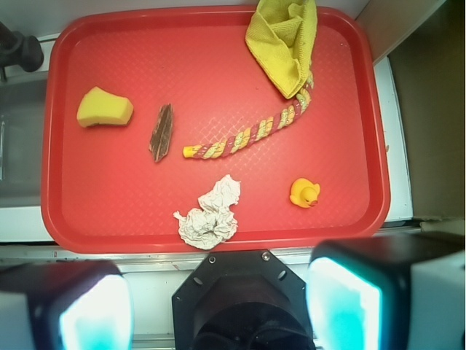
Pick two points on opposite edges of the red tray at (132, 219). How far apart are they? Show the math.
True size: about 42.3 cm
Opposite edges: (43, 136), (380, 121)
Size in pixels = sqrt((380 - 43)^2 + (136 - 121)^2) = 337 px
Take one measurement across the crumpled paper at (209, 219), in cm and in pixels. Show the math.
True size: about 8.0 cm
Opposite edges: (183, 239), (239, 198)
Size in pixels = sqrt((239 - 183)^2 + (239 - 198)^2) = 69 px
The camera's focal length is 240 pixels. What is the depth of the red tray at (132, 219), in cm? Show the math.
Distance = focal length * true size / size in pixels = 240 * 42.3 / 337 = 30.1 cm
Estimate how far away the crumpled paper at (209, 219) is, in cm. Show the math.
Distance = focal length * true size / size in pixels = 240 * 8.0 / 69 = 27.8 cm
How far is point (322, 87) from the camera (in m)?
0.306
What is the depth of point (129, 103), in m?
0.285
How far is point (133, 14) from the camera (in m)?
0.301
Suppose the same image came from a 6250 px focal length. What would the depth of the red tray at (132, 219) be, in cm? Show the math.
Distance = focal length * true size / size in pixels = 6250 * 42.3 / 337 = 784.5 cm
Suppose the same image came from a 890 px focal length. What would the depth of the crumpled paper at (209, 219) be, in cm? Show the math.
Distance = focal length * true size / size in pixels = 890 * 8.0 / 69 = 103.2 cm
